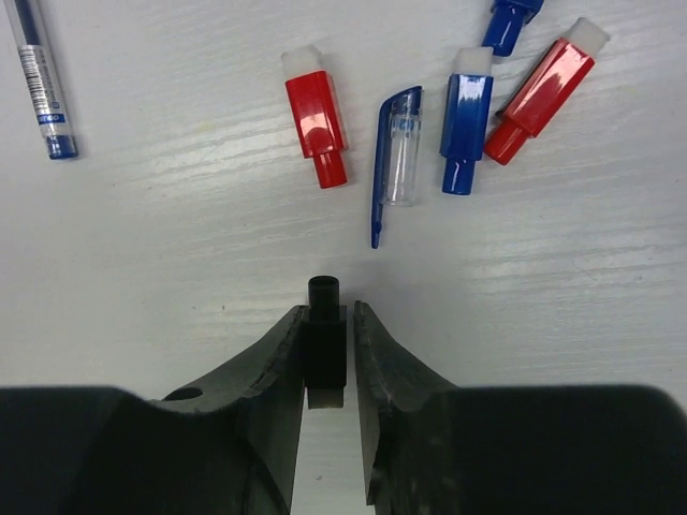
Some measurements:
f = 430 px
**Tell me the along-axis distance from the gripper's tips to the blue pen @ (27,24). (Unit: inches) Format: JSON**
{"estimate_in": 2.8}

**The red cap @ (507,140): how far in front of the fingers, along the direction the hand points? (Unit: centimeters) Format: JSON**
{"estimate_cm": 2.2}

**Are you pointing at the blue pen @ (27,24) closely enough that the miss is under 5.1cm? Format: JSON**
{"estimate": false}

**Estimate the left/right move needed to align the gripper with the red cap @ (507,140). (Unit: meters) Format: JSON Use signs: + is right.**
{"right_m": 0.051}

